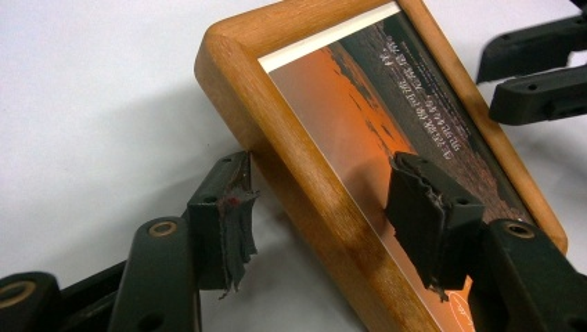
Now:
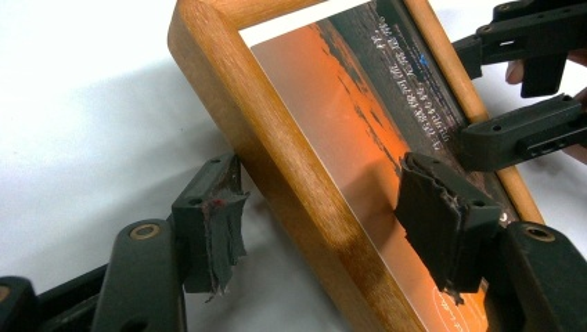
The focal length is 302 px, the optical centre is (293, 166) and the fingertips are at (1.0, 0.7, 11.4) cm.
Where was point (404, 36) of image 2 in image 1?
[412, 52]
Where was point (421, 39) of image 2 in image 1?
[428, 54]
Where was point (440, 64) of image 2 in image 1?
[448, 76]
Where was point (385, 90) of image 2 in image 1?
[395, 105]
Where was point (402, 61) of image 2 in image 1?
[410, 76]
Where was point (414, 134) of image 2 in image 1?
[424, 145]
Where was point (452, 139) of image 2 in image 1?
[462, 147]
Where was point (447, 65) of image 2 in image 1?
[455, 77]
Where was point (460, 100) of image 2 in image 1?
[468, 109]
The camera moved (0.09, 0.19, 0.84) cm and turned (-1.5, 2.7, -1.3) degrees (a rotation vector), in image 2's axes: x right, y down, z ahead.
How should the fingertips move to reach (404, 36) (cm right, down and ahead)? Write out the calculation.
In image 1: (412, 52)
Lens distortion: small
Without the rotation = (412, 52) rotated by (1.5, -2.7, 1.3) degrees = (400, 48)
Shift in y = 48 - 36 = 12 px
Pixels from centre = 48 - 166 = -118 px
Depth = (focal length × move down - pixels from centre × move ahead) / shift = (302 × 0.19 - (-118) × 0.84) / 12 = (57.38 - (-99.12)) / 12 = 156.5 / 12 = 13.0 cm
Right of the camera = (x - centre x) × depth / focal length = (404 - 293) × 13.0 / 302 = 4.8 cm
Down from the camera = (y - centre y) × depth / focal length = (36 - 166) × 13.0 / 302 = -5.6 cm
From the fingertips = (right, down, depth) - fingertips = (4.8, -5.6, 13.0) - (1.0, 0.7, 11.4) = (3.8, -6.3, 1.6) cm
Between the fingers? no
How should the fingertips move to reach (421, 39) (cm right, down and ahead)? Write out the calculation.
In image 1: (428, 54)
Lens distortion: small
Without the rotation = (428, 54) rotated by (1.5, -2.7, 1.3) degrees = (415, 50)
Shift in y = 50 - 39 = 11 px
Pixels from centre = 50 - 166 = -116 px
Depth = (focal length × move down - pixels from centre × move ahead) / shift = (302 × 0.19 - (-116) × 0.84) / 11 = (57.38 - (-97.44)) / 11 = 154.82 / 11 = 14.1 cm
Right of the camera = (x - centre x) × depth / focal length = (421 - 293) × 14.1 / 302 = 6.0 cm
Down from the camera = (y - centre y) × depth / focal length = (39 - 166) × 14.1 / 302 = -5.9 cm
From the fingertips = (right, down, depth) - fingertips = (6.0, -5.9, 14.1) - (1.0, 0.7, 11.4) = (5.0, -6.6, 2.7) cm
Between the fingers? no
